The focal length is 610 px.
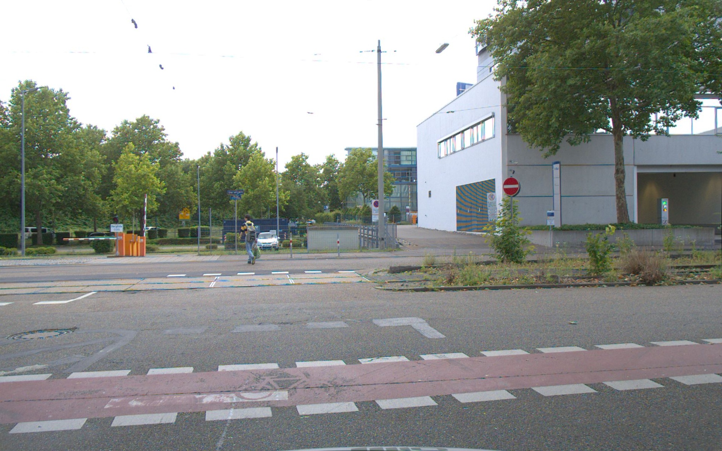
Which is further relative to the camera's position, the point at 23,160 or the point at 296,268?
the point at 23,160

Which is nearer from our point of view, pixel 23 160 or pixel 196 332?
pixel 196 332

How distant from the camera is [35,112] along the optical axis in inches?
2579

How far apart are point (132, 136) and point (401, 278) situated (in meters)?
70.6

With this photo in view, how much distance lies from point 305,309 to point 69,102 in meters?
73.6

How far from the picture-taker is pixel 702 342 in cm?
726

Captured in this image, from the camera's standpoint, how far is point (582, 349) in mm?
7031

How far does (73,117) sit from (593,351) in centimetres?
7710

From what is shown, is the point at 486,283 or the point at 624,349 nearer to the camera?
the point at 624,349

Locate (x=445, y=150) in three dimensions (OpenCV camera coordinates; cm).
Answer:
(644, -561, 4998)

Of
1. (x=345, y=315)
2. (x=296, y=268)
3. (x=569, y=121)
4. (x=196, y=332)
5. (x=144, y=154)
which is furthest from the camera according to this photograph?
(x=144, y=154)

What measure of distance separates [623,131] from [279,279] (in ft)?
78.4

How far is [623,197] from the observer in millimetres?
32306

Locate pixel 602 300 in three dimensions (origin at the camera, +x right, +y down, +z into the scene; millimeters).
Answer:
(4287, 1368, 11044)

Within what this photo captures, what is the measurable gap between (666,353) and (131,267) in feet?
66.5

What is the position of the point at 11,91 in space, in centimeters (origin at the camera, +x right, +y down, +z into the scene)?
(-4056, -1413, 6920)

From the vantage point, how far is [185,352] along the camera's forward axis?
7.06 m

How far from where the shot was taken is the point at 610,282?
44.7ft

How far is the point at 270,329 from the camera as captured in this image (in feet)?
27.8

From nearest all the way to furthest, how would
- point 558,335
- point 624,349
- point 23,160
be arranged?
point 624,349 < point 558,335 < point 23,160

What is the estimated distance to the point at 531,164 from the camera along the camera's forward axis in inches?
1479

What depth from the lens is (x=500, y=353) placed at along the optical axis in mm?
6874

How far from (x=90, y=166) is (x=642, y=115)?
59.2 meters
